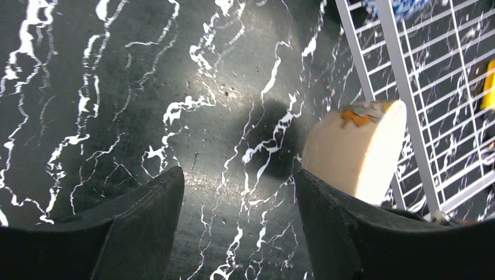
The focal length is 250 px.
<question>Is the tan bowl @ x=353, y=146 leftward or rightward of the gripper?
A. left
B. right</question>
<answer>B</answer>
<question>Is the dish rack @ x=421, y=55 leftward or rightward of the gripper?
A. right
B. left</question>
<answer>A</answer>
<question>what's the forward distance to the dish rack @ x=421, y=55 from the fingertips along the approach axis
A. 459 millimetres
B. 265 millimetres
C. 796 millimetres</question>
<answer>B</answer>
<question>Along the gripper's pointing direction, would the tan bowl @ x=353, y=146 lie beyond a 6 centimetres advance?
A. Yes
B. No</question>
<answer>B</answer>
